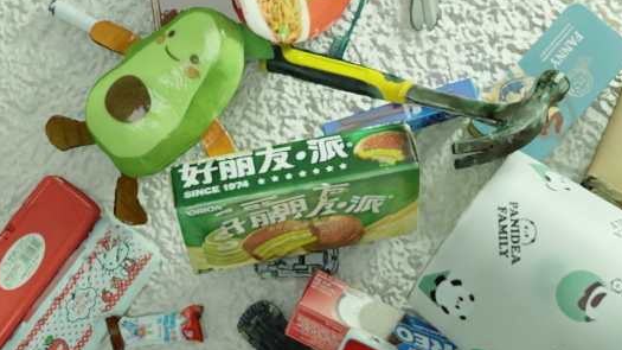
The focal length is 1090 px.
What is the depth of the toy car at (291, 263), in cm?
113.3
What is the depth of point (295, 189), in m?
1.044
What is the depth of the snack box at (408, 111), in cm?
111.0
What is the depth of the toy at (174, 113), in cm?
111.6
